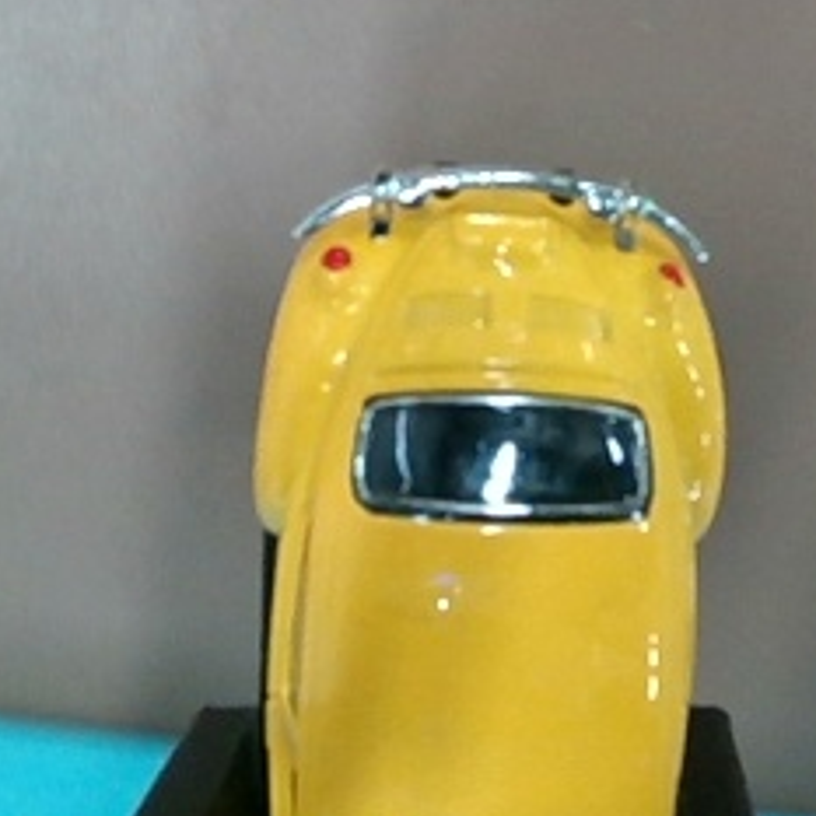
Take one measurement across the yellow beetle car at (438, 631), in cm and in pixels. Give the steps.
Real size ≈ 4.4 cm
Endpoints: (269, 626), (692, 639)
Apparent size = √((692 - 269)² + (639 - 626)²) = 423 px
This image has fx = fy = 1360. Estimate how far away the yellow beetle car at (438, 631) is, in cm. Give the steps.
Depth = focal length · real size / apparent size = 1360 · 4.4 / 423 = 14.1 cm
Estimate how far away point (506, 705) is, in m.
0.13
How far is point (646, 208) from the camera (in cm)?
27.8
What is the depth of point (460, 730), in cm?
13.1
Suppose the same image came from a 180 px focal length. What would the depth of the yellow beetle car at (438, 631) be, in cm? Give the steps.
Depth = focal length · real size / apparent size = 180 · 4.4 / 423 = 1.9 cm
